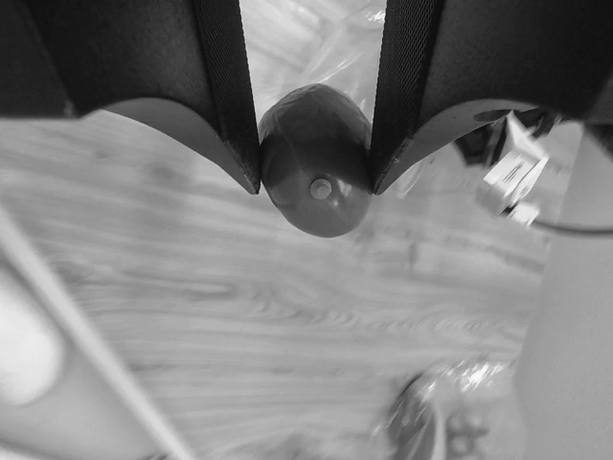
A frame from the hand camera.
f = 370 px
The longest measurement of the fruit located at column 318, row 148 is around 58 millimetres.
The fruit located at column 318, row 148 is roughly 39 millimetres across.
